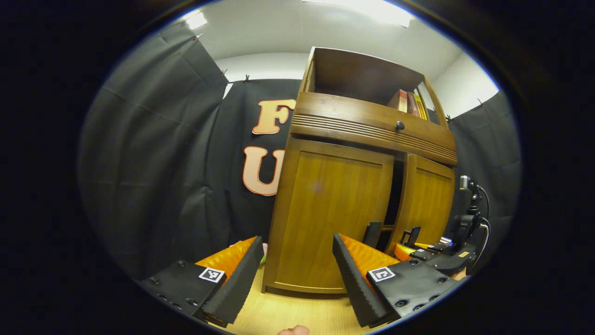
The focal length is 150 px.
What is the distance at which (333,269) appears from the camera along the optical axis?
312 millimetres

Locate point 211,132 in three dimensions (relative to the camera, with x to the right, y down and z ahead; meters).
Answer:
(-0.582, -0.284, 0.871)

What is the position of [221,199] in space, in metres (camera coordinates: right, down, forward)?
(-0.514, 0.238, 0.896)

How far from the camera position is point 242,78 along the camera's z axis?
3.487 feet

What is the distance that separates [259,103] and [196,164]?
64.5 centimetres

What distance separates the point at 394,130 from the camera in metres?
0.33

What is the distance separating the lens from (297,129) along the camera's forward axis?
1.166ft

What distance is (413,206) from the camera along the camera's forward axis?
29.3cm

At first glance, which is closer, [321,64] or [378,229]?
[378,229]

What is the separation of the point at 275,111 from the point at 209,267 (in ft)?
3.29

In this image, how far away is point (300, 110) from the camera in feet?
1.20

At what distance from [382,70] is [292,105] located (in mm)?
636

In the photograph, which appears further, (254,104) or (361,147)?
(254,104)

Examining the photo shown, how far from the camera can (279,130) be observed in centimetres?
90.1

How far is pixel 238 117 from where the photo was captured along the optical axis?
96.7cm

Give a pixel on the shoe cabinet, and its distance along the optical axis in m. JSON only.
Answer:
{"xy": [353, 195], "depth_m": 0.338}

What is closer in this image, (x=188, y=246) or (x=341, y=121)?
(x=341, y=121)

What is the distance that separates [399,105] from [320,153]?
1.708 feet
